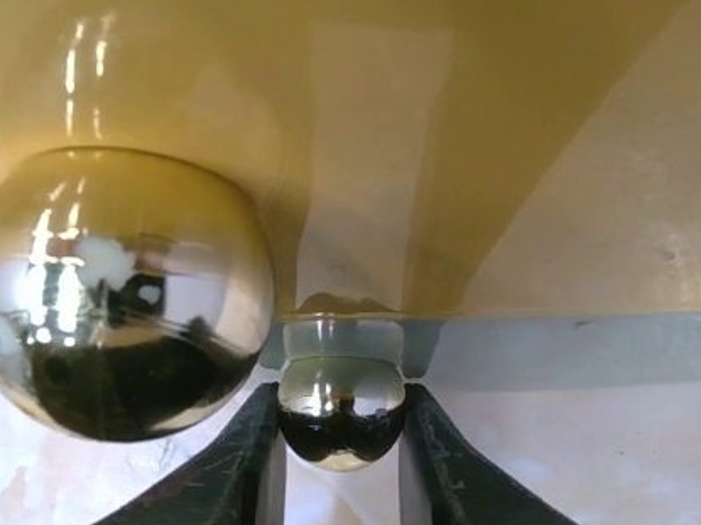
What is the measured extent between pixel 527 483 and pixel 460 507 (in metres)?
0.096

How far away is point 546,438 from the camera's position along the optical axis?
0.174m

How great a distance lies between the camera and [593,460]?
6.69 inches

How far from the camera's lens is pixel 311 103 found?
0.078 m

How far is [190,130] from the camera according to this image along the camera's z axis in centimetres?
8.3

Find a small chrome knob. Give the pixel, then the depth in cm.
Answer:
(342, 397), 13.4 cm

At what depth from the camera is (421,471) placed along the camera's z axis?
0.338 ft

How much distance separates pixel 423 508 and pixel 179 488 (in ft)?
0.107

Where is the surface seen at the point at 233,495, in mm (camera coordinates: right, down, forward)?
(-14, 29, 88)

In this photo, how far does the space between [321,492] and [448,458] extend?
0.287 ft

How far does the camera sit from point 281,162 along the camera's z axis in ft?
0.286

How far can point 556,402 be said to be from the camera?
0.176 m

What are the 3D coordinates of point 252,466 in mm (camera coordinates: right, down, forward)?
(-13, 28, 99)

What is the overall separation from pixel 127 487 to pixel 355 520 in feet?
0.207

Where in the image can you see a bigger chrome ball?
(119, 287)

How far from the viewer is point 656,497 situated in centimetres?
16.4
